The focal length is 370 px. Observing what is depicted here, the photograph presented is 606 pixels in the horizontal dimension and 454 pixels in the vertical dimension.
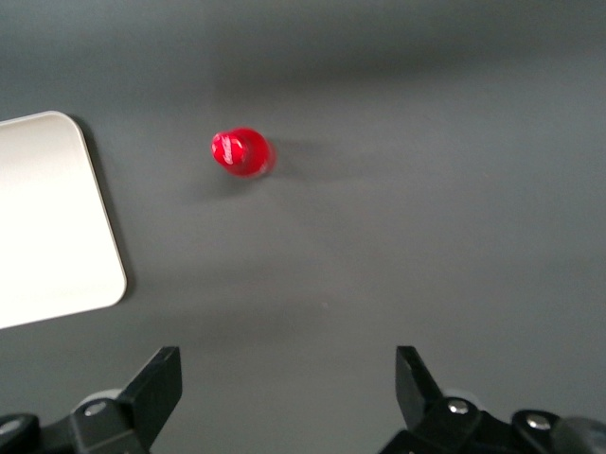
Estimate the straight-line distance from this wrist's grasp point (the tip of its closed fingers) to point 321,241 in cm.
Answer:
34.8

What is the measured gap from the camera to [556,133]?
0.469 m

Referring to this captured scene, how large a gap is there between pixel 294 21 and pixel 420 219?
12.06 inches

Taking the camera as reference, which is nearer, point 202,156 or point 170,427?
point 202,156

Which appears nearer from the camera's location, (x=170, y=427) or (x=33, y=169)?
(x=33, y=169)

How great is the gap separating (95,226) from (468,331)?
537 mm

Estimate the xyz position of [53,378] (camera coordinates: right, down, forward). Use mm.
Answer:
(-369, 221, 526)

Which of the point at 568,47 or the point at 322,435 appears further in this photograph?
the point at 322,435

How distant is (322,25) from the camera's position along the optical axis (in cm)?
46.1

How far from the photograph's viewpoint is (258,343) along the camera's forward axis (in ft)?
1.695

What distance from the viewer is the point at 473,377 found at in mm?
516

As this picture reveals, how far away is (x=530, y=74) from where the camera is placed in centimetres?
46.0

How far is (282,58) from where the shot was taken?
467mm

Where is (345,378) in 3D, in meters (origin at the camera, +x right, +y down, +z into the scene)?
(0.054, 0.217, 0.522)

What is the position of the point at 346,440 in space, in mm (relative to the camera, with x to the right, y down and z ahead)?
(57, 314, 533)

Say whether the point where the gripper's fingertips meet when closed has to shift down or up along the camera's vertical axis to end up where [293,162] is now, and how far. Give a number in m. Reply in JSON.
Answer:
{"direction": "up", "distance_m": 0.141}

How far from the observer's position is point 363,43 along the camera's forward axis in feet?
1.522

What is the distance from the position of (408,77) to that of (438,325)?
1.113 feet

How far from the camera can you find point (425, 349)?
0.513 metres

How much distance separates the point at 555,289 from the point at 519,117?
0.239 meters

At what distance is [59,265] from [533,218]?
2.140 feet

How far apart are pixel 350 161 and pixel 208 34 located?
0.801 ft

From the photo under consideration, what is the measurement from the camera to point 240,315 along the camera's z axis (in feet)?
1.679

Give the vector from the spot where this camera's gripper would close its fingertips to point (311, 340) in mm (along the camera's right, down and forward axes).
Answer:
(16, 107, 361)

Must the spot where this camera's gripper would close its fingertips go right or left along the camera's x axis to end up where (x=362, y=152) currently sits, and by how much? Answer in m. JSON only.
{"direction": "right", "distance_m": 0.083}
